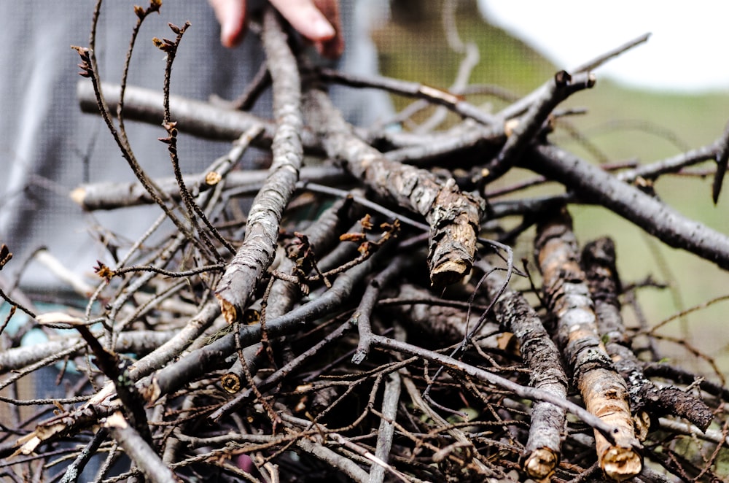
Query: Quick one: depth of the branch at (276,179)? Answer in a sentence.
Result: The distance between the lens and the branch at (276,179) is 353mm.
